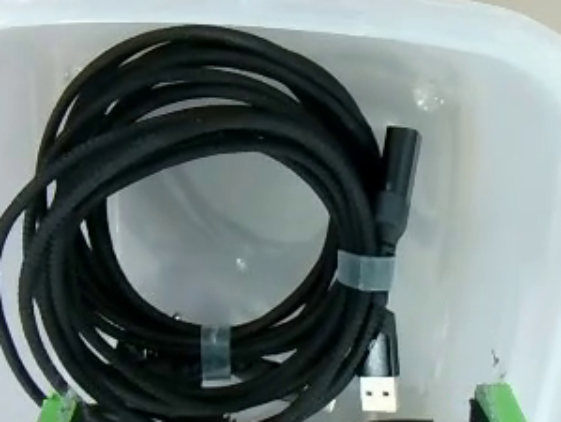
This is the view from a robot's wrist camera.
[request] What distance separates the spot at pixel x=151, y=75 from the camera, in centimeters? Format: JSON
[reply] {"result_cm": 19.7}
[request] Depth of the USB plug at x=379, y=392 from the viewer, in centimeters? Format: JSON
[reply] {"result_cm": 26.2}
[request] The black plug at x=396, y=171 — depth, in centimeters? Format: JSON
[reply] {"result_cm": 20.9}
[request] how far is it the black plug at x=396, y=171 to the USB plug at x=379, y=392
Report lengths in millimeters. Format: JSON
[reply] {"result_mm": 100}
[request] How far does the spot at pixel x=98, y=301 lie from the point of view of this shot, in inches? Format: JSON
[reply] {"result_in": 9.2}
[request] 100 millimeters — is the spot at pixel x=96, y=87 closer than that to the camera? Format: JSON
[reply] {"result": false}
